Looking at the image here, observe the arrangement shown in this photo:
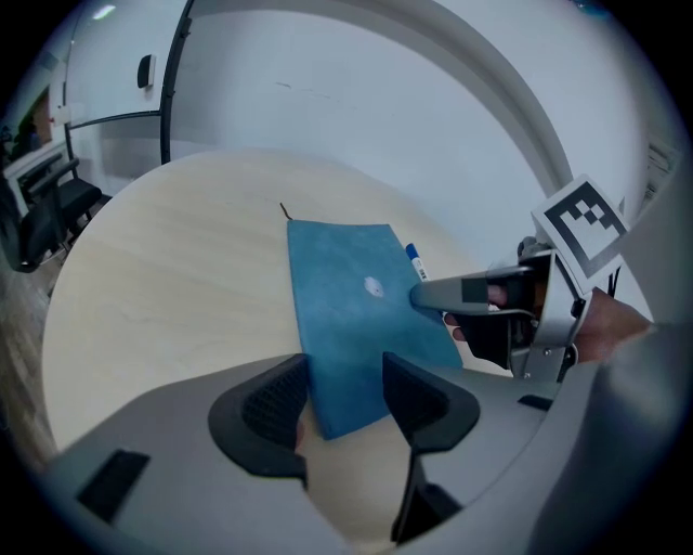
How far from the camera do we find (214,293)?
11.3cm

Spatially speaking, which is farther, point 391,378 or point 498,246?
point 498,246

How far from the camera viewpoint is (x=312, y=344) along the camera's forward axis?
0.389ft

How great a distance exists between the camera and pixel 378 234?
0.623 feet

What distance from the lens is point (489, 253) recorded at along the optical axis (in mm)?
972

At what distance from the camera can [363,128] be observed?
1.842 feet

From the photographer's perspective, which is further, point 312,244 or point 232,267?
point 312,244

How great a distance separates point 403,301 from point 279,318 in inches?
4.31

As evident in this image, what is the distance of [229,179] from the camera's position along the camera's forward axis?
23.7cm

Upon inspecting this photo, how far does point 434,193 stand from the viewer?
74.0cm

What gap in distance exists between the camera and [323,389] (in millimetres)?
97

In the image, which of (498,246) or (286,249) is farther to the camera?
(498,246)

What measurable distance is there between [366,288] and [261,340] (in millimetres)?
94

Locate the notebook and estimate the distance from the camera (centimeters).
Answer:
[348,304], 13.1 centimeters

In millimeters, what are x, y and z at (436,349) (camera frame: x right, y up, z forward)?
(79, -65, 126)

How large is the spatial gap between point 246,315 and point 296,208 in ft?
0.629

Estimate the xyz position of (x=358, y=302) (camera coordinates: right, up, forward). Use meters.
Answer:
(0.010, -0.023, 0.133)

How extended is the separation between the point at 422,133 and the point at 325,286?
839mm

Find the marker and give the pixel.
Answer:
[414,260]
